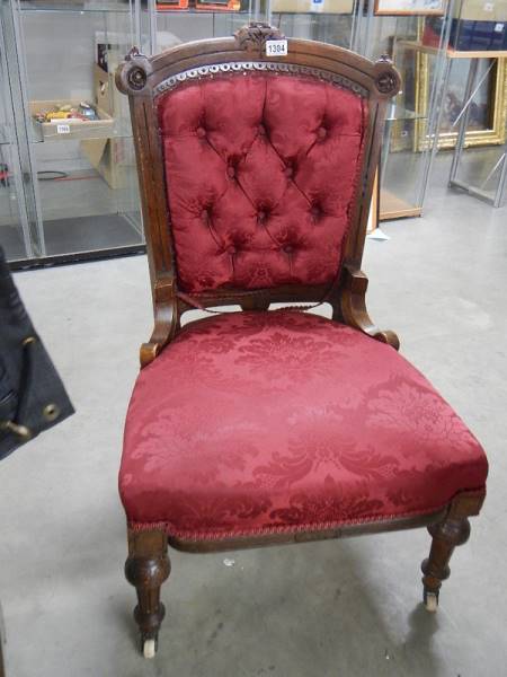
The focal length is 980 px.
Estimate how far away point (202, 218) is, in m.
1.734
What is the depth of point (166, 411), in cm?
152.2
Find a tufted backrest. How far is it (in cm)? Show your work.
Position in the image: (260, 177)
Opposite edges: (233, 288), (287, 73)
Apparent span = sqrt((287 - 233)**2 + (288 - 73)**2) = 222 px
Physical span ~ 39.1 cm
Depth = focal length * physical span / apparent span = 980 * 39.1 / 222 = 172.6 cm
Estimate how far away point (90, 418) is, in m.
2.176
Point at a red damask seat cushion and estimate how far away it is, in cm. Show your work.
Position in the image: (288, 432)
Opposite edges: (126, 429), (478, 442)
Apparent span = sqrt((478 - 126)**2 + (442 - 429)**2) = 352 px
Physical span ~ 54.1 cm
Depth = focal length * physical span / apparent span = 980 * 54.1 / 352 = 150.6 cm
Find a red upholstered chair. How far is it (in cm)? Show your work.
Position in the image: (261, 367)
Opposite edges: (239, 33), (298, 538)
Apparent span = sqrt((298 - 239)**2 + (538 - 33)**2) = 508 px
Physical span ~ 86.2 cm
Depth = focal length * physical span / apparent span = 980 * 86.2 / 508 = 166.3 cm
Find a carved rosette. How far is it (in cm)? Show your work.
Position in the image: (257, 36)
Opposite edges: (237, 40), (282, 33)
Apparent span = sqrt((282 - 237)**2 + (40 - 33)**2) = 46 px
Physical span ~ 7.8 cm
Depth = focal length * physical span / apparent span = 980 * 7.8 / 46 = 166.2 cm
